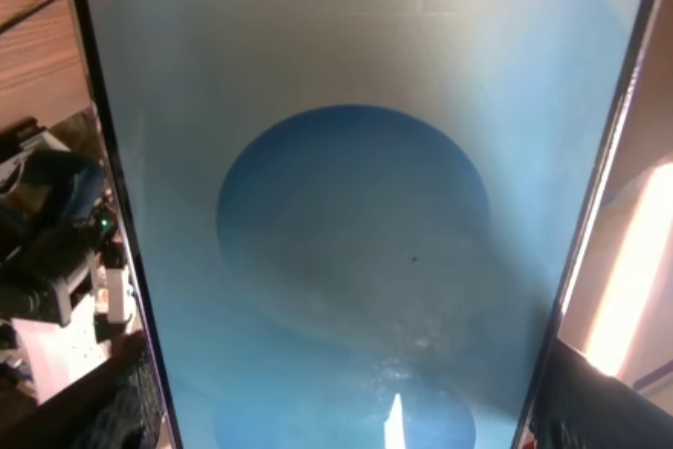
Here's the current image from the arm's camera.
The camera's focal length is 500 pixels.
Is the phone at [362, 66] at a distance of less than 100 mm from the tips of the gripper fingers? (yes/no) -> yes
